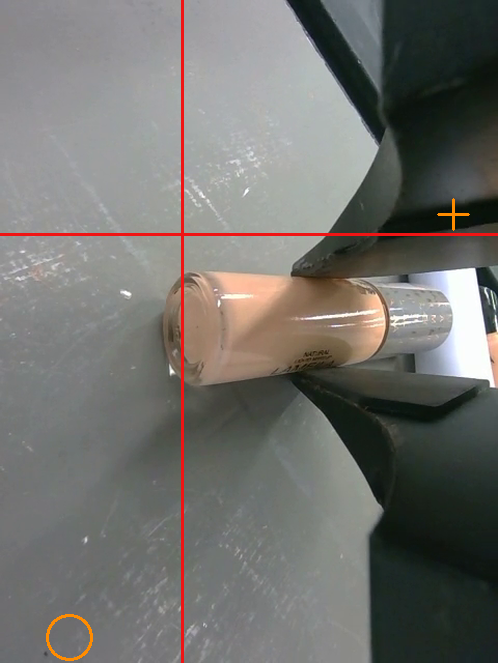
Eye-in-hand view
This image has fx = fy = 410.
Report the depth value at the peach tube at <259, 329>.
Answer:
11.1 cm
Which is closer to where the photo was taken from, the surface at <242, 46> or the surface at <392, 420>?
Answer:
the surface at <392, 420>
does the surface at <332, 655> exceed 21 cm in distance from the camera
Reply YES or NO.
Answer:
NO
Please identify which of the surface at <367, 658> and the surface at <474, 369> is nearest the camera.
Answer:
the surface at <367, 658>
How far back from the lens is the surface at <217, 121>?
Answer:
16.8 cm
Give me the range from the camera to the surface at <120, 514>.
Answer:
10.1 cm
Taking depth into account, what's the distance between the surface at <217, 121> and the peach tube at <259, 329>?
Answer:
10.4 cm
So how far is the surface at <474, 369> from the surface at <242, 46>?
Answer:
18.5 cm
